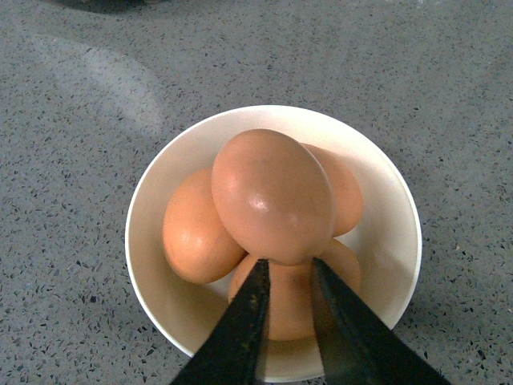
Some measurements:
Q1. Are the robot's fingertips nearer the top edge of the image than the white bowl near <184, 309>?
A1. Yes.

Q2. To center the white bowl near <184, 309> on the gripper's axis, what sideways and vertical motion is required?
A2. 3.6 cm left, then 3.1 cm down.

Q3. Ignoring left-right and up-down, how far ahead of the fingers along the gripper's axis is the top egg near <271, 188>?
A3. 1.3 cm.

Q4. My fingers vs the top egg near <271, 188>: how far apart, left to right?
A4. 0.4 cm left.

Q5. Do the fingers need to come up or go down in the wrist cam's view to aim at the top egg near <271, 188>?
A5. Up.

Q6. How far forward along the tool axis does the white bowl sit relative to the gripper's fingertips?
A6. 1.0 cm.

